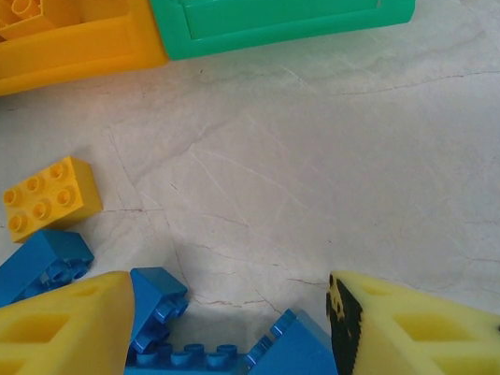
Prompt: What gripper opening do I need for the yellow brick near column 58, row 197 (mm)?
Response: Best guess: 34 mm.

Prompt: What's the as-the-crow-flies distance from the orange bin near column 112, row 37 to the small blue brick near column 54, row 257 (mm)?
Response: It's about 115 mm.

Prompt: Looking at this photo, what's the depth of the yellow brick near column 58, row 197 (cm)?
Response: 19.8 cm.

